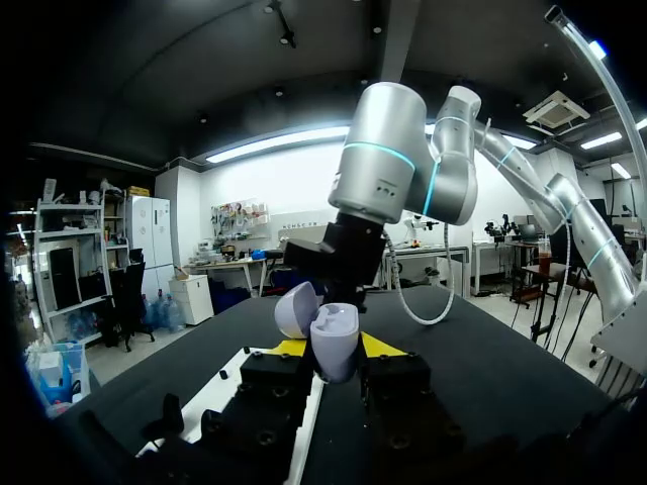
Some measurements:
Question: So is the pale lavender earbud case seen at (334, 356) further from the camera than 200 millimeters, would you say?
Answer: No.

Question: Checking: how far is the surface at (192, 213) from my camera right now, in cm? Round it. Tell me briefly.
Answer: In this image, the depth of the surface at (192, 213) is roughly 311 centimeters.

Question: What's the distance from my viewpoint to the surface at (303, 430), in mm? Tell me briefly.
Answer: The z-distance from the camera to the surface at (303, 430) is 155 millimeters.

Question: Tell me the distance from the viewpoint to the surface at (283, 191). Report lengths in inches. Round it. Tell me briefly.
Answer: The distance from the camera to the surface at (283, 191) is 125 inches.

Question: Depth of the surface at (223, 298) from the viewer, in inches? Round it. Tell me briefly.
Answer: Relative to the camera, the surface at (223, 298) sits at a depth of 103 inches.

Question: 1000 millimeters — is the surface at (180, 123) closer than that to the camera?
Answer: No.

